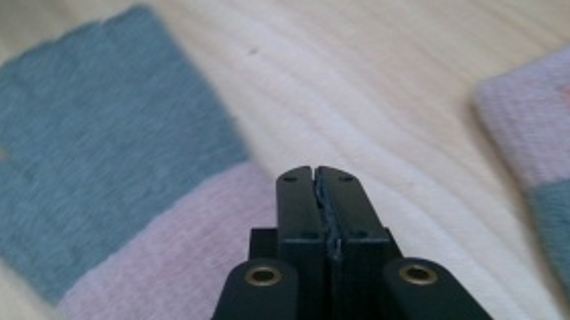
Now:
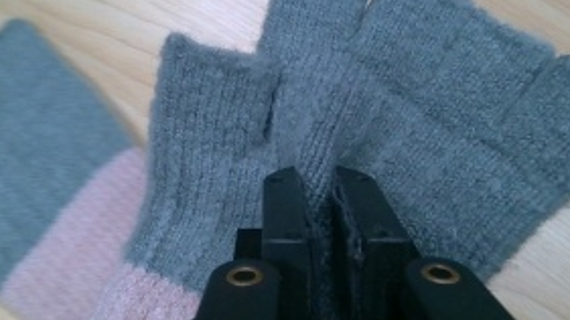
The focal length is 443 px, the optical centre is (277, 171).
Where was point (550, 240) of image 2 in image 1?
out of view
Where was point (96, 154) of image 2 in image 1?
[208, 160]
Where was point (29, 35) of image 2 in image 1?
[152, 22]
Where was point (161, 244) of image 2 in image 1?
hidden
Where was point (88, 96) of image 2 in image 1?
[206, 96]
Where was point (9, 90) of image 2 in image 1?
[120, 73]
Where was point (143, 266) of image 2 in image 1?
hidden
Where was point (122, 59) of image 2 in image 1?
[249, 67]
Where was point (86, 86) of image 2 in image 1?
[206, 85]
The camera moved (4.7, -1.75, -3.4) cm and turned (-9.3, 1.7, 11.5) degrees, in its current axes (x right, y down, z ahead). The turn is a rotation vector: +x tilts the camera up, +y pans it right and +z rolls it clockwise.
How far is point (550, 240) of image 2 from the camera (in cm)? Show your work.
Same point in image 1: out of view, so can't triangulate
Depth ~ 19.0 cm
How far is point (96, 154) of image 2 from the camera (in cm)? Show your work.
Same point in image 1: (208, 160)
Lens distortion: small
With the camera's turn undone = (208, 160) rotated by (9.3, -1.7, -11.5) degrees = (185, 103)
Disparity in x = 185 - 96 = 89 px
Pixels from centre = 185 - 277 = -92 px
Depth = (focal length * move right - pixels from centre * move ahead) / disparity = (443 * 4.7 - (-92) * (-3.4)) / 89 = (2082.1 - 312.8) / 89 = 1769.3 / 89 = 19.9 cm
